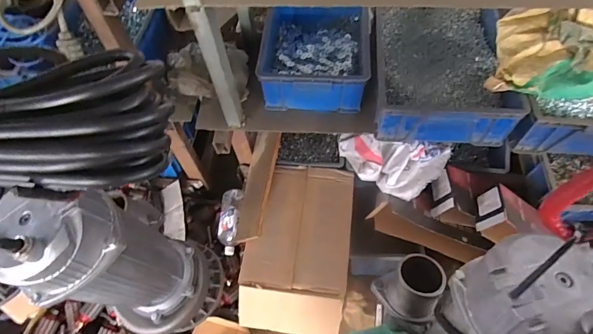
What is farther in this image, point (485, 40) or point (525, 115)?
point (485, 40)

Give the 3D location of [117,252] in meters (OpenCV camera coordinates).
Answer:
(-0.210, 0.101, 0.436)

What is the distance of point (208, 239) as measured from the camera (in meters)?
1.39

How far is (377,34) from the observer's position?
104.7 cm

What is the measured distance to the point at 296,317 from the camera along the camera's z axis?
1.13m

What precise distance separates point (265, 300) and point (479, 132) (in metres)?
0.77

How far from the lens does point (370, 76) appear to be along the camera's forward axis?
968 millimetres

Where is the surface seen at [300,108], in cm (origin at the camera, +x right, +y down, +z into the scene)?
(1.1, -17.1, 109.5)

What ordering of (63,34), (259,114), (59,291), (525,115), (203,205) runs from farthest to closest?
(203,205)
(259,114)
(525,115)
(63,34)
(59,291)

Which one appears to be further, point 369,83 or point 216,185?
point 216,185

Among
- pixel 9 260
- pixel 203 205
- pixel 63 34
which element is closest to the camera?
pixel 9 260

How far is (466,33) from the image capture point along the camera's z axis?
116.9cm

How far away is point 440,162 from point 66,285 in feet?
3.74

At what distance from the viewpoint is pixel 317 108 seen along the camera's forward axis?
1.07m

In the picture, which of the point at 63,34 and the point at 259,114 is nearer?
the point at 63,34

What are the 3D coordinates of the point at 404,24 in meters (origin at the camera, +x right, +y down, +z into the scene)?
(0.351, -0.462, 1.201)

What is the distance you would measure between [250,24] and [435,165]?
76.7 centimetres

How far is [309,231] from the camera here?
3.919 feet

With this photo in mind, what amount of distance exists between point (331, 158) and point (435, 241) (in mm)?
439

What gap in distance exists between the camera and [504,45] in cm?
94.1

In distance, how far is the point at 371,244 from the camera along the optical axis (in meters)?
1.25

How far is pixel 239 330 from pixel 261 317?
0.24 m

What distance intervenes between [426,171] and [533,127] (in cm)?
40.1
